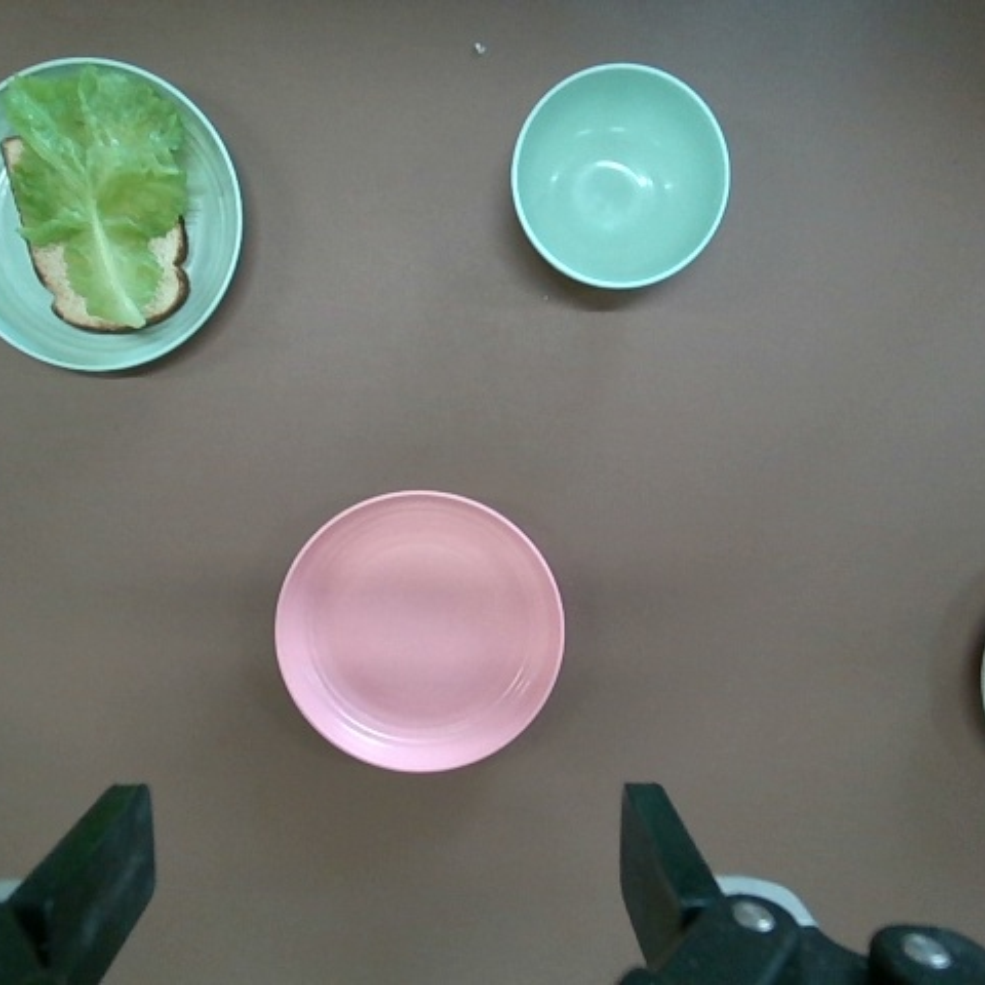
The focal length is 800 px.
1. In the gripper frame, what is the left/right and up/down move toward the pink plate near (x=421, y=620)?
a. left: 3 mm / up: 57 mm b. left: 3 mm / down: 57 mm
b
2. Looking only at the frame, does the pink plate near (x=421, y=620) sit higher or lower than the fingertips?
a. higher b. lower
a
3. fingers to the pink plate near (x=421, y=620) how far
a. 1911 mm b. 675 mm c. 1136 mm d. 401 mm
d
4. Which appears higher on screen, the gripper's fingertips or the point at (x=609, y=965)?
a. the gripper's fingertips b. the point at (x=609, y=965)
a
